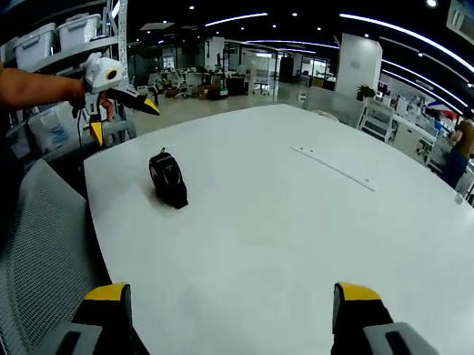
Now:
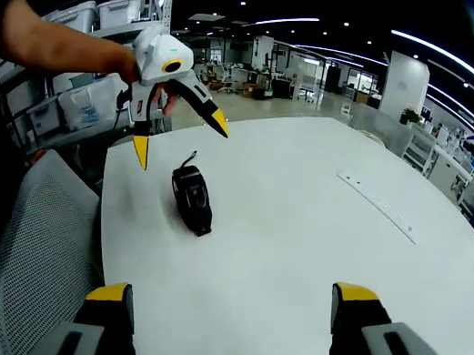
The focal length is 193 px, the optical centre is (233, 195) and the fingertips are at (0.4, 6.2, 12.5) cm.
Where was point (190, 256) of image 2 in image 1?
[172, 227]
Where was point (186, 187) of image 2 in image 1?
[163, 167]
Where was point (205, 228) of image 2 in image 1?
[182, 201]
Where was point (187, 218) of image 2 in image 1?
[166, 196]
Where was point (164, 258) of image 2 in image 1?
[152, 231]
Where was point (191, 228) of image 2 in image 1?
[170, 204]
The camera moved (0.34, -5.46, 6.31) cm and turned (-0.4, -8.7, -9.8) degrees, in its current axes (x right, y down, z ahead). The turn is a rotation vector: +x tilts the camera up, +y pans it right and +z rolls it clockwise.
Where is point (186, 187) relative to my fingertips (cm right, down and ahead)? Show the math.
In image 1: (163, 167)
Lens distortion: small
With the camera's turn undone = (163, 167) rotated by (0.4, 8.7, 9.8) degrees = (200, 158)
Shift in y = 158 - 187 = -29 px
Pixels from centre = 158 - 195 = -37 px
Depth = (focal length · move down - pixels from centre · move ahead) / shift = (193 · (-5.46) - (-37) · 6.31) / (-29) = (-1053.78 - (-233.47)) / (-29) = -820.31 / (-29) = 28.3 cm
Right of the camera = (x - centre x) · depth / focal length = (186 - 233) · 28.3 / 193 = -6.9 cm
Down from the camera = (y - centre y) · depth / focal length = (187 - 195) · 28.3 / 193 = -1.2 cm
Offset = (right, down, depth) - fingertips = (-6.9, -1.2, 28.3) - (0.4, 6.2, 12.5) = (-7.3, -7.4, 15.8) cm
Is that point where the fingertips would close? no
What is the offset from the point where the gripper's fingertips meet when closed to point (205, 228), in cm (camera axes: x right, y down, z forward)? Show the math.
In image 1: (182, 201)
Lens distortion: small
With the camera's turn undone = (182, 201) rotated by (0.4, 8.7, 9.8) degrees = (212, 193)
Shift in y = 193 - 228 = -35 px
Pixels from centre = 193 - 195 = -2 px
Depth = (focal length · move down - pixels from centre · move ahead) / shift = (193 · (-5.46) - (-2) · 6.31) / (-35) = (-1053.78 - (-12.62)) / (-35) = -1041.16 / (-35) = 29.7 cm
Right of the camera ≈ -4.4 cm
Down from the camera ≈ 5.2 cm
Offset = (right, down, depth) - fingertips = (-4.4, 5.2, 29.7) - (0.4, 6.2, 12.5) = (-4.8, -1.0, 17.2) cm
Is that point where the fingertips would close? no
